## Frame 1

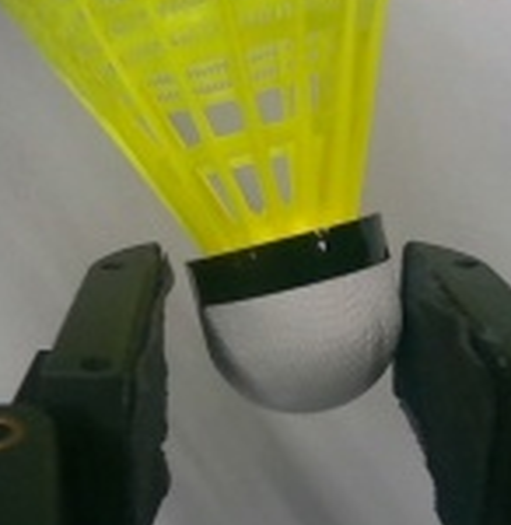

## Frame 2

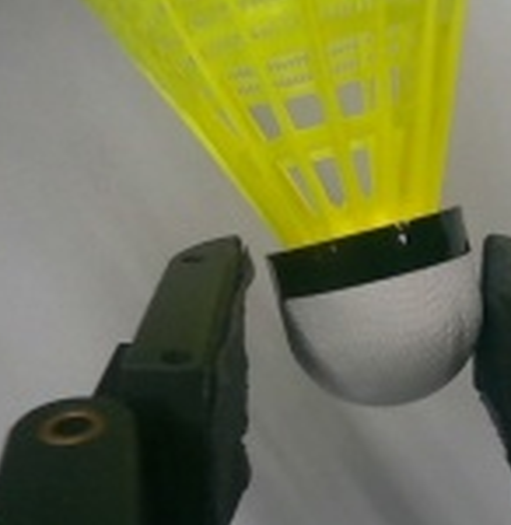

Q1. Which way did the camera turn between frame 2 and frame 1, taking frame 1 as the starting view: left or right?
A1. Left.

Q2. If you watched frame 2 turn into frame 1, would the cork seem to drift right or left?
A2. Left.

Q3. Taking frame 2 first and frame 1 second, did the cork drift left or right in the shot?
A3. Left.

